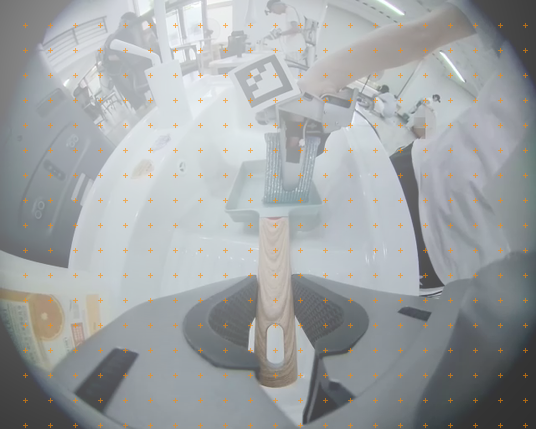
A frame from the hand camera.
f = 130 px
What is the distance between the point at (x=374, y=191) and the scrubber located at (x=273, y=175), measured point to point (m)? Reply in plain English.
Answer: Straight-line distance, the point at (x=374, y=191) to the scrubber located at (x=273, y=175): 0.149 meters.
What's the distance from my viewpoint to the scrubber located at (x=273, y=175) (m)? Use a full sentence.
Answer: The distance between the lens and the scrubber located at (x=273, y=175) is 0.191 meters.
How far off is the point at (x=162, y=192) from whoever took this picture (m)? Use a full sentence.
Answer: The z-distance from the camera to the point at (x=162, y=192) is 0.151 meters.
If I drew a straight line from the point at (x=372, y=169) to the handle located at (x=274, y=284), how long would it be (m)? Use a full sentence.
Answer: The real-world distance between the point at (x=372, y=169) and the handle located at (x=274, y=284) is approximately 0.207 meters.
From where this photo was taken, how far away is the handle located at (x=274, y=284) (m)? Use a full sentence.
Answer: The distance from the camera to the handle located at (x=274, y=284) is 0.096 meters.
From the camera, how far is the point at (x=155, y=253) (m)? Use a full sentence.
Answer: The photo places the point at (x=155, y=253) at a depth of 0.140 meters.
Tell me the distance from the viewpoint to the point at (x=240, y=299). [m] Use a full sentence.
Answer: From where the picture was taken, the point at (x=240, y=299) is about 0.075 meters away.
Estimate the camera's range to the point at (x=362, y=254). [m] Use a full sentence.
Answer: The z-distance from the camera to the point at (x=362, y=254) is 0.137 meters.
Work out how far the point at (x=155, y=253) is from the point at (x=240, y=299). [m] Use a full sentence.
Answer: The direct distance between the point at (x=155, y=253) and the point at (x=240, y=299) works out to 0.158 meters.
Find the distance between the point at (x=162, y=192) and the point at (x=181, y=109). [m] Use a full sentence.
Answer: From the point at (x=162, y=192) to the point at (x=181, y=109) it is 0.150 meters.
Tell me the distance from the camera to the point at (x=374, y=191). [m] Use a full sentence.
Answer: From where the picture was taken, the point at (x=374, y=191) is about 0.148 meters away.
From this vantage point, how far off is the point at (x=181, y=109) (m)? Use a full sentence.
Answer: The camera is separated from the point at (x=181, y=109) by 0.154 meters.
